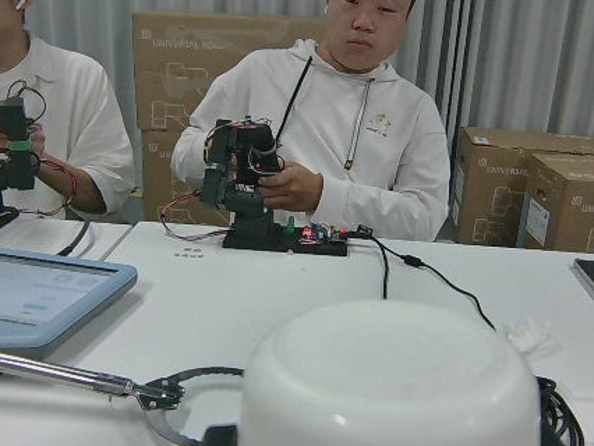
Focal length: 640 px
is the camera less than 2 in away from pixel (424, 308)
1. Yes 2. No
2.
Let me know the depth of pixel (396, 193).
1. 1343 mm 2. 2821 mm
1.
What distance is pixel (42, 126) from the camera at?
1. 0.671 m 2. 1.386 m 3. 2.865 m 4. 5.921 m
2.
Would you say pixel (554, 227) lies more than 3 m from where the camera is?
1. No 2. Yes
1.
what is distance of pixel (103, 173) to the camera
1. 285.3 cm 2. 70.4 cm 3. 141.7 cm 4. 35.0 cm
3.
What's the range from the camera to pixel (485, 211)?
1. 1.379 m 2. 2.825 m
2.
